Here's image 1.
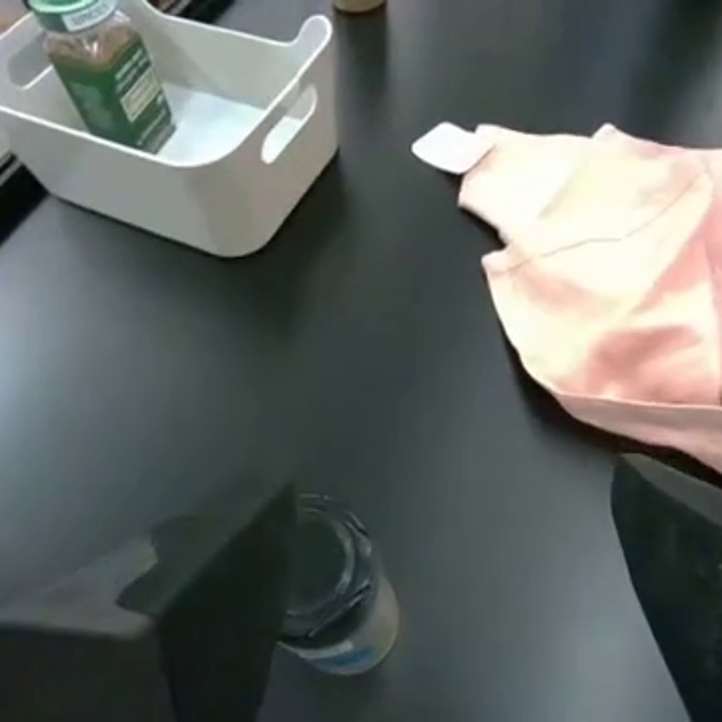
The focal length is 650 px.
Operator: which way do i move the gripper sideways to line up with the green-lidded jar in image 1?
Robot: Left
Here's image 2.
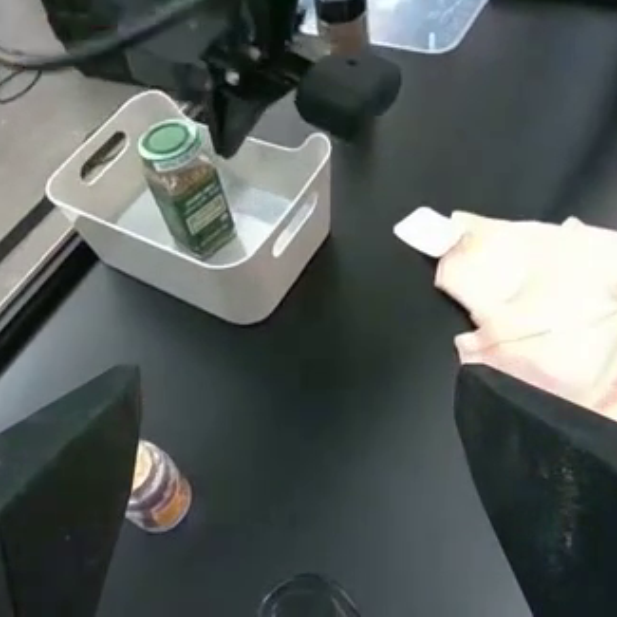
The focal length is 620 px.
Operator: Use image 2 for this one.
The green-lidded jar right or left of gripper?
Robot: Left
